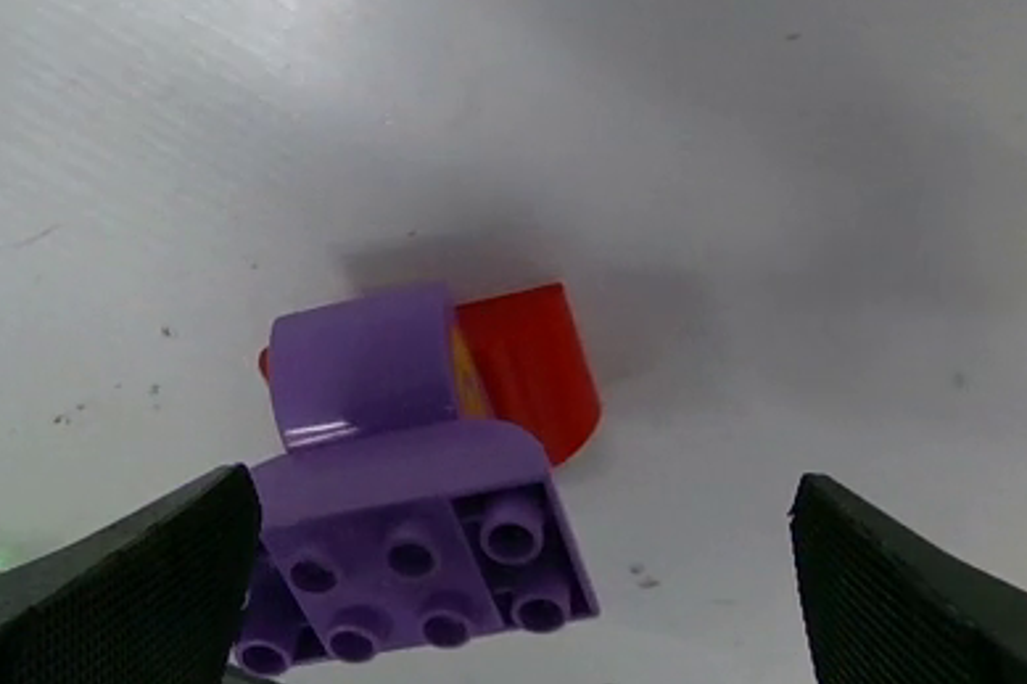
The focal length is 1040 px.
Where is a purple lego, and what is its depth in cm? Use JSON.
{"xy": [421, 534], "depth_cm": 15.5}
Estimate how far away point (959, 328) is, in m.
0.200
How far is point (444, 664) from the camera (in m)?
0.259
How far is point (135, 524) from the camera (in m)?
0.119
